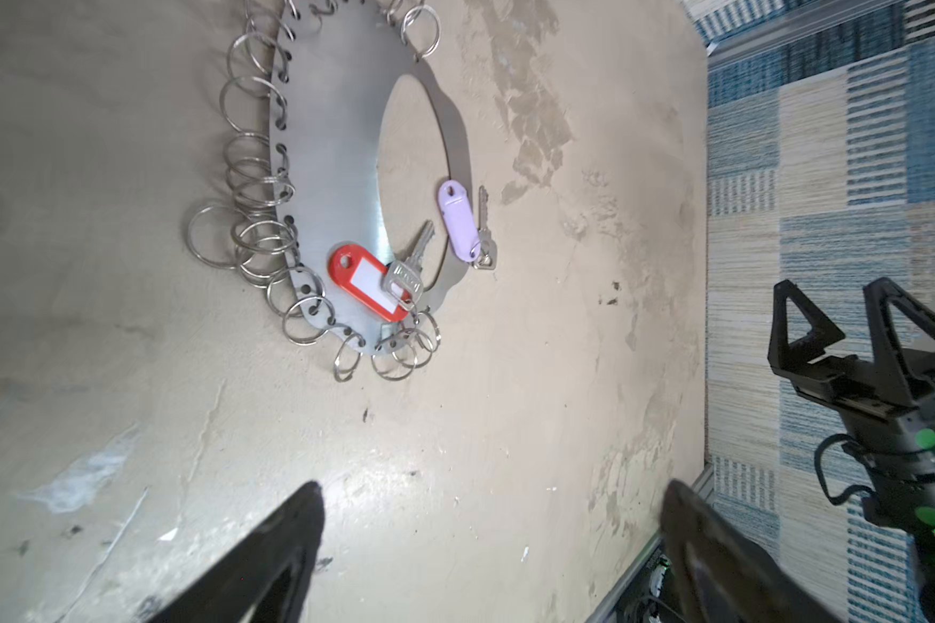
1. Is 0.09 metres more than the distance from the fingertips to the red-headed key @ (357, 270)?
No
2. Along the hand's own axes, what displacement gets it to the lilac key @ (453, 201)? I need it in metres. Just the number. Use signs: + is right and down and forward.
(-0.026, -0.035, 0.159)
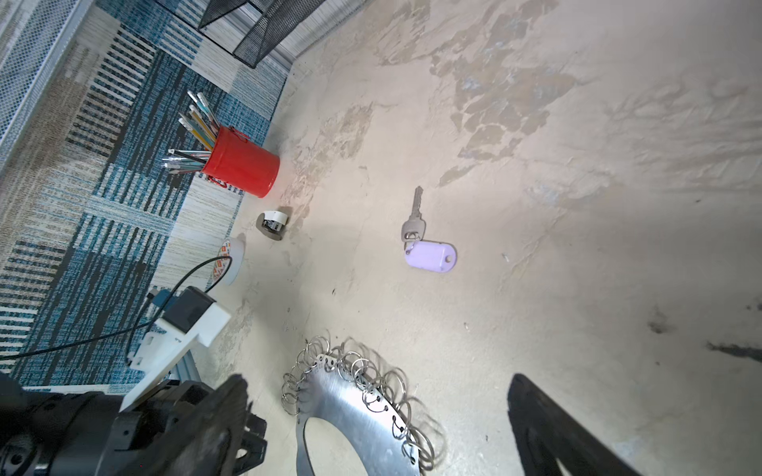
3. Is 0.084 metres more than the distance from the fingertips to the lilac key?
No
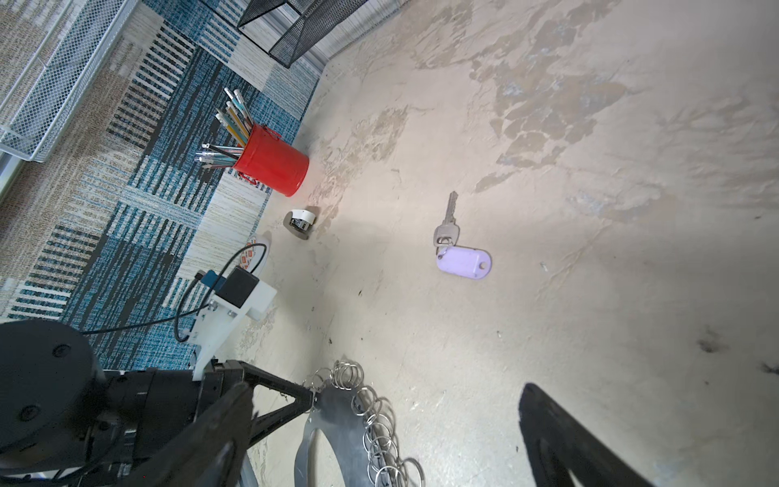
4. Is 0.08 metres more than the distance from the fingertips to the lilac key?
No
